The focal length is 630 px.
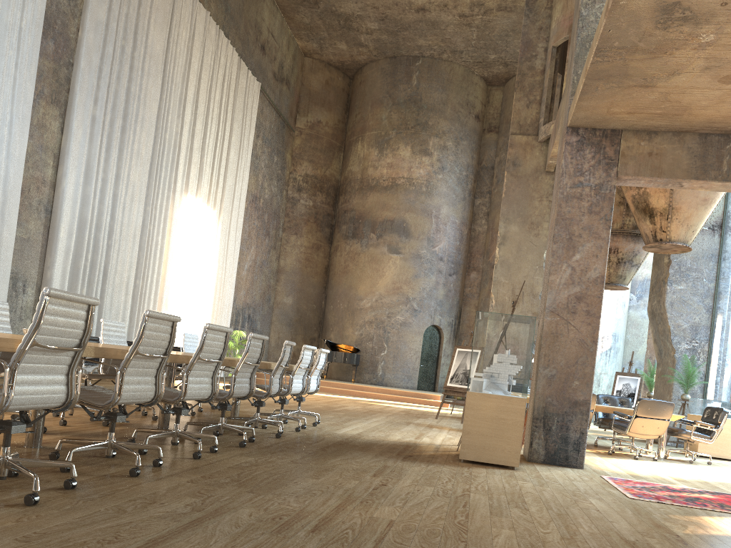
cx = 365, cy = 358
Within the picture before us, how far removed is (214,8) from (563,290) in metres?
12.7

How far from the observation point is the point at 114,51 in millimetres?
11378

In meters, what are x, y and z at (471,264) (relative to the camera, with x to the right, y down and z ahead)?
(3.82, -3.40, 22.58)

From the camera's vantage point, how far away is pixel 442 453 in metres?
6.91

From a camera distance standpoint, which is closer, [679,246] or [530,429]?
[530,429]

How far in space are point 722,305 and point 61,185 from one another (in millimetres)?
24335

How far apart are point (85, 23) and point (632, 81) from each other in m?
9.14

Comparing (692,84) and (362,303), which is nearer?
(692,84)

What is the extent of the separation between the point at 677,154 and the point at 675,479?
143 inches

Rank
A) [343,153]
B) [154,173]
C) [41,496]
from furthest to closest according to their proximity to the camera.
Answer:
[343,153], [154,173], [41,496]

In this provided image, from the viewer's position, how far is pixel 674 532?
13.4ft

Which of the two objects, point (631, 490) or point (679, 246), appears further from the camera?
point (679, 246)

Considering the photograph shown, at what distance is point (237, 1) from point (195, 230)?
645 centimetres

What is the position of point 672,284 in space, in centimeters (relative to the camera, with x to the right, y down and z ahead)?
(634, -154, 1297)

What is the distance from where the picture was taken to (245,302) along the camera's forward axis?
63.7 feet

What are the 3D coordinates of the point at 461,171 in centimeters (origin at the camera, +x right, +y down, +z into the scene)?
(333, -649, 2173)

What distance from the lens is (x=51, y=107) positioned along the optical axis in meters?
10.2

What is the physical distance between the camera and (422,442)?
7868mm

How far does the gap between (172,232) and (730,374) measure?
2319cm

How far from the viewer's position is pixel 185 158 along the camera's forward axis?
14.4m

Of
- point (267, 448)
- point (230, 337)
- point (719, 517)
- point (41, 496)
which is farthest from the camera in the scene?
point (230, 337)

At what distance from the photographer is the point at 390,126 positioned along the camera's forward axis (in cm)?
2133

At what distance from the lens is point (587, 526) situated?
13.0ft
